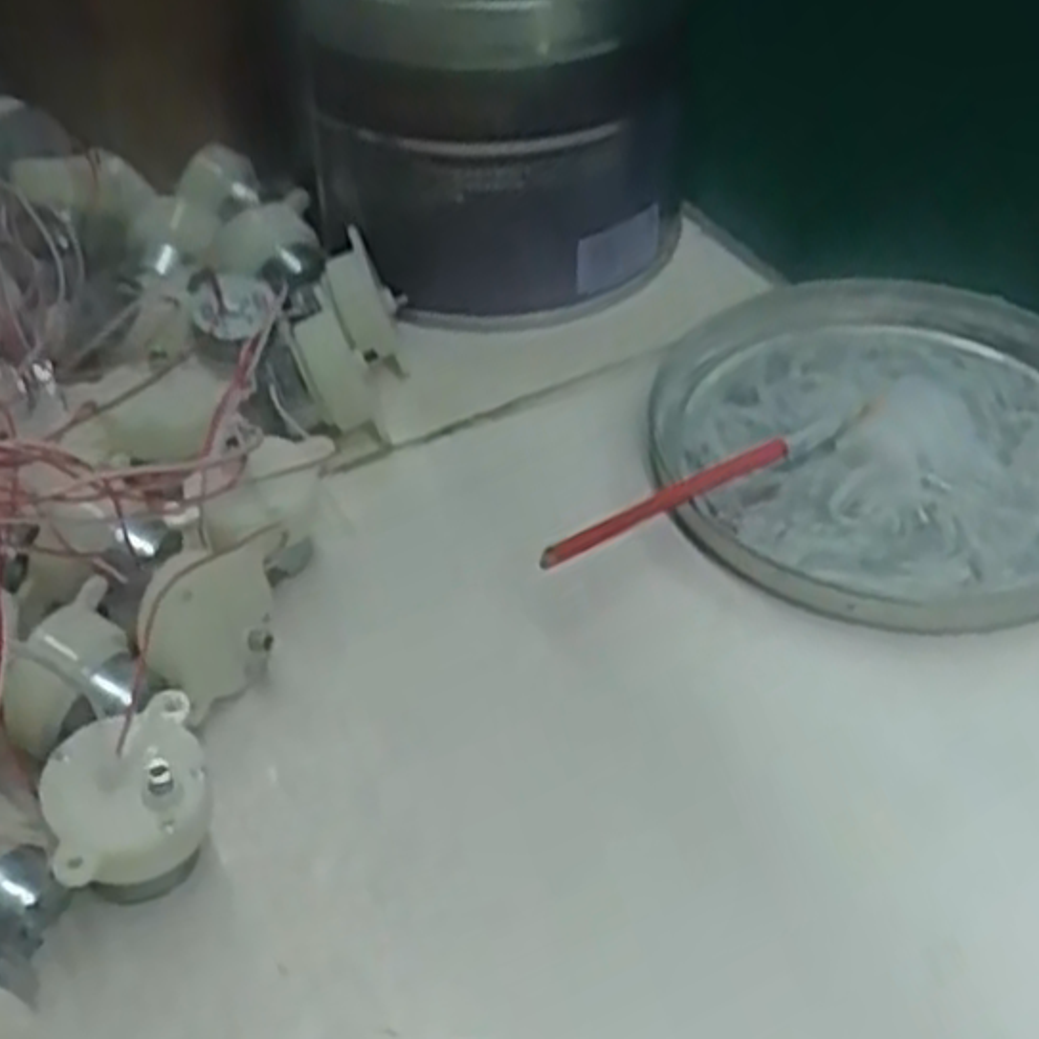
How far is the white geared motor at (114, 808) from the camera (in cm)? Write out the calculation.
Opposite edges: (156, 693), (155, 895)
Real size ≈ 4.1 cm
Apparent size = √((156 − 155)² + (895 − 693)²) = 202 px
Focal length ≈ 1360 px
Distance = focal length × real size ÷ apparent size = 1360 × 4.1 ÷ 202 = 27.6 cm
